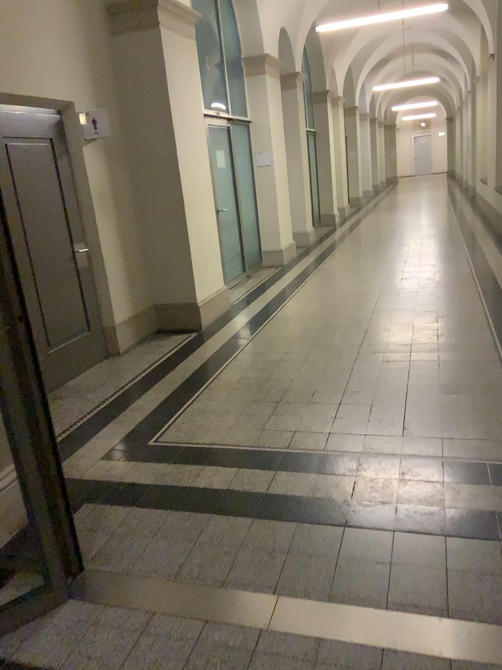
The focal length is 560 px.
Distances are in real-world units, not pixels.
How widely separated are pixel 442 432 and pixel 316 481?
2.67 feet

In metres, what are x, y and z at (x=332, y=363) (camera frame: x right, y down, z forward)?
(0.62, 0.27, 4.23)

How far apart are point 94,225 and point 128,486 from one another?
2.69 meters

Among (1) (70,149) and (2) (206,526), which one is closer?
(2) (206,526)

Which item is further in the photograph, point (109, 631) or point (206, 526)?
point (206, 526)

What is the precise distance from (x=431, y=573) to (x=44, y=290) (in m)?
3.39

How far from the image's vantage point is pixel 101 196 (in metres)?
4.90

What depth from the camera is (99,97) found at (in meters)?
4.88

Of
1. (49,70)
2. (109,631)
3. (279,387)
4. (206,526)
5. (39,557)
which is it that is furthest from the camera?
(49,70)

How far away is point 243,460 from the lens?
2996 millimetres

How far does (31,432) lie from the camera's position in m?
1.97

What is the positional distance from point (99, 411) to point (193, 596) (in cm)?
200

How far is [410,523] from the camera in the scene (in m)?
2.31

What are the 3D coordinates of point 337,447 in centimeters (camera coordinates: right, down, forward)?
(47, 65, 301)

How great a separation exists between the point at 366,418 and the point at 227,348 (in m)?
1.85

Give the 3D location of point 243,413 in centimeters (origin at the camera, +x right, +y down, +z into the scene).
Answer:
(-4, 55, 358)

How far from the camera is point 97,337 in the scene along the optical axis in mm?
4934

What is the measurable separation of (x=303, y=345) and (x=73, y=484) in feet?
7.80

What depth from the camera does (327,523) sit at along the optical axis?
2.38m

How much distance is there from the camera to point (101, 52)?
16.2 ft

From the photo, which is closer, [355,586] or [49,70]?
[355,586]

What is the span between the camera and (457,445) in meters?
2.89

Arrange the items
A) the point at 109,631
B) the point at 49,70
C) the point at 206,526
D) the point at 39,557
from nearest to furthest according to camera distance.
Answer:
1. the point at 109,631
2. the point at 39,557
3. the point at 206,526
4. the point at 49,70
